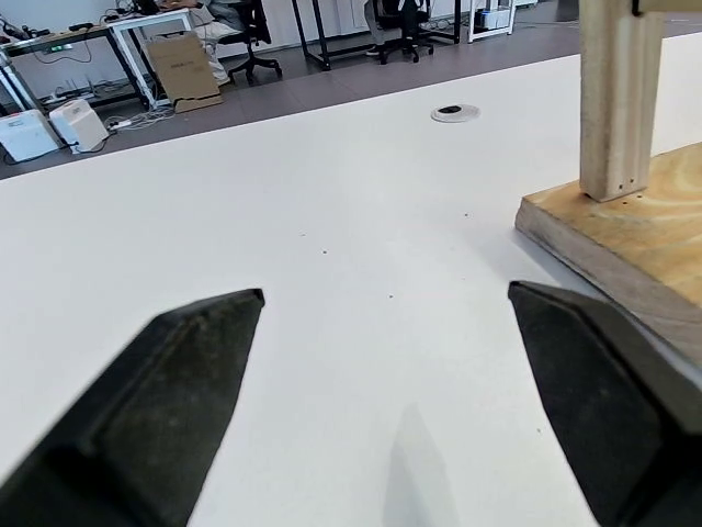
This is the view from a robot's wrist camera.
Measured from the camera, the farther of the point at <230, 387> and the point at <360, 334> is the point at <360, 334>.
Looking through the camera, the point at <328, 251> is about 0.242 m away.
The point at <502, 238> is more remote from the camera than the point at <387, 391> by 0.075 m.
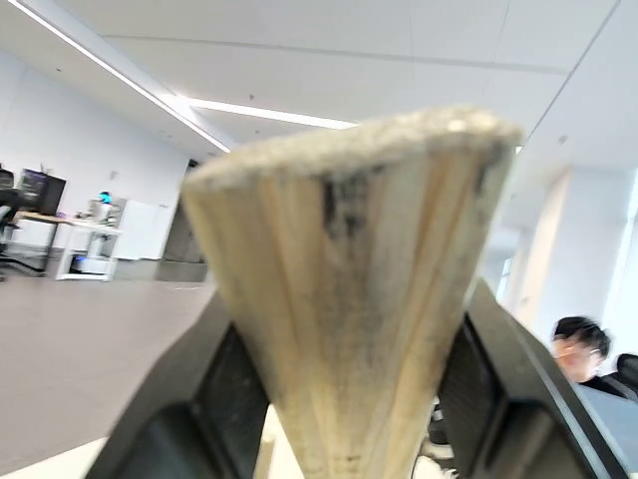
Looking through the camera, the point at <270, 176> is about 0.047 m away.
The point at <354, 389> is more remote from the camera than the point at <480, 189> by 0.021 m.
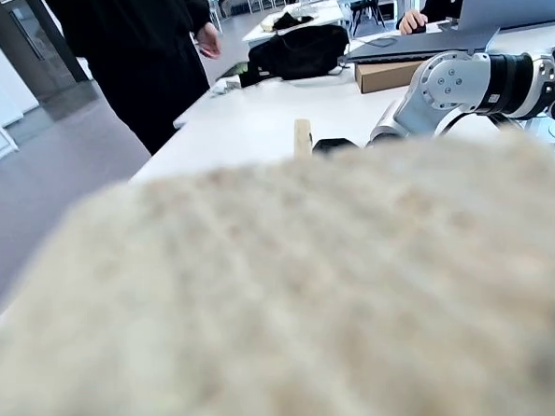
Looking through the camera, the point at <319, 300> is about 0.055 m away.
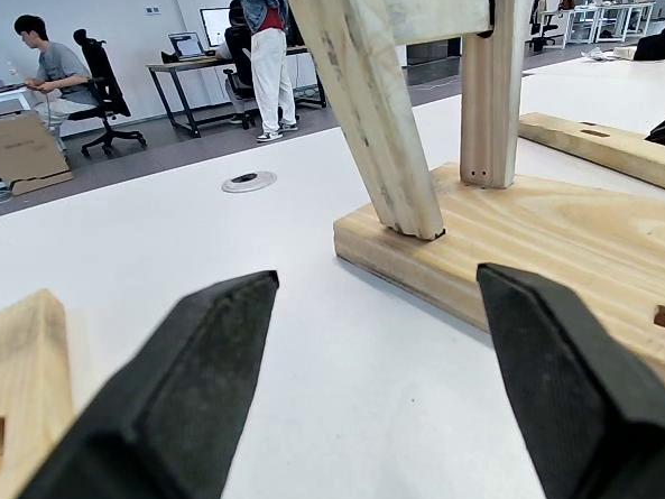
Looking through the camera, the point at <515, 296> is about 0.071 m away.
